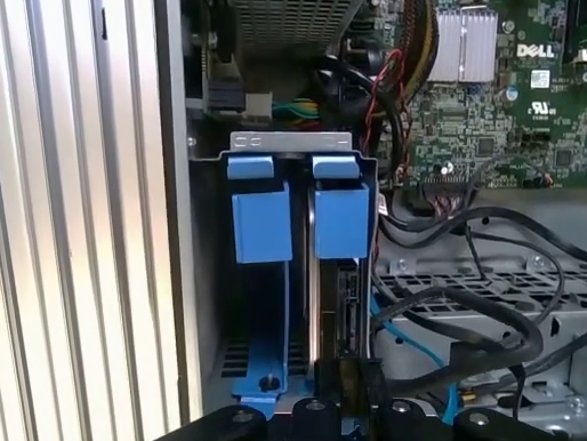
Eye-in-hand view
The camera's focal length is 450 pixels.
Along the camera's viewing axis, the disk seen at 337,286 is 18.0 centimeters out.
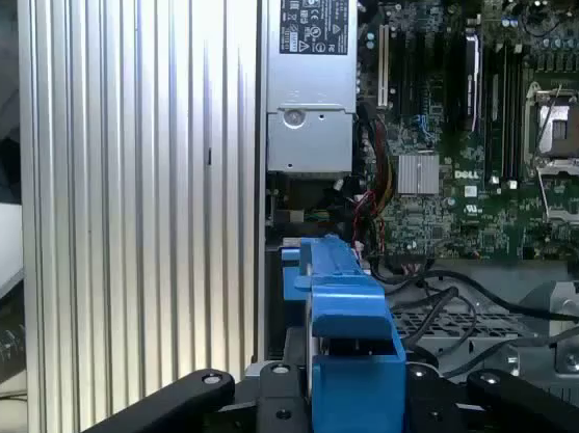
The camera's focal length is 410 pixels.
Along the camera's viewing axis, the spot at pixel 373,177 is 40.0 centimeters out.
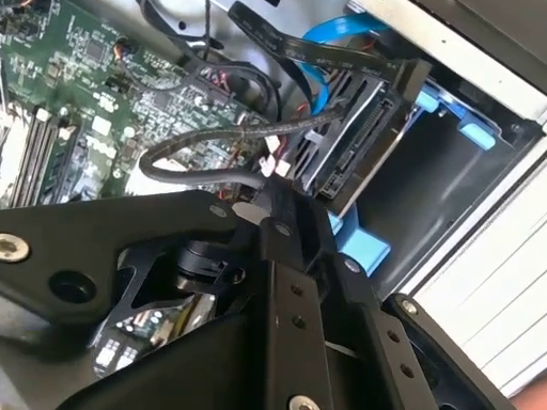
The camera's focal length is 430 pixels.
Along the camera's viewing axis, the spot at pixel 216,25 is 31.9 centimeters out.
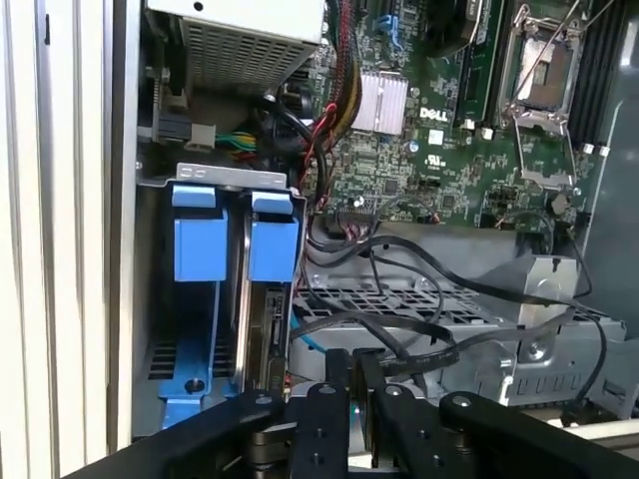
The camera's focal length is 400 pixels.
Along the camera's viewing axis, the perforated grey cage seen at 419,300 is 32.2 centimeters out.
